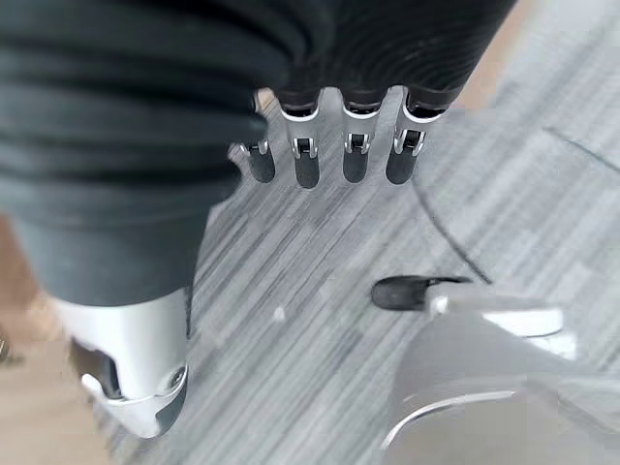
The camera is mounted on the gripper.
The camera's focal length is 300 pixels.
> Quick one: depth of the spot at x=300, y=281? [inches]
The depth is 24.9 inches.
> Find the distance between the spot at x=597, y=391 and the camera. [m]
I'd estimate 0.141 metres.
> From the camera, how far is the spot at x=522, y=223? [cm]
It's roughly 56.0 centimetres from the lens.
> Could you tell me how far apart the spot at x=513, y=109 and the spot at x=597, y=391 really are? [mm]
roughly 627 millimetres
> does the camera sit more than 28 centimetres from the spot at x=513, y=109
Yes
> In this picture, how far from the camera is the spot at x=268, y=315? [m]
Somewhere near 0.637 metres.
